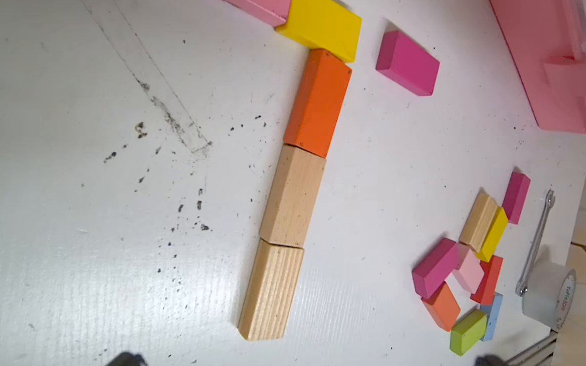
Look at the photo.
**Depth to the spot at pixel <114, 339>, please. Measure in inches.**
7.3 inches

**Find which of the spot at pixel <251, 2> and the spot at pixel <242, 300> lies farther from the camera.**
The spot at pixel <242, 300>

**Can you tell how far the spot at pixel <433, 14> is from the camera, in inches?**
11.3 inches

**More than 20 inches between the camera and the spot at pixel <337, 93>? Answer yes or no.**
No

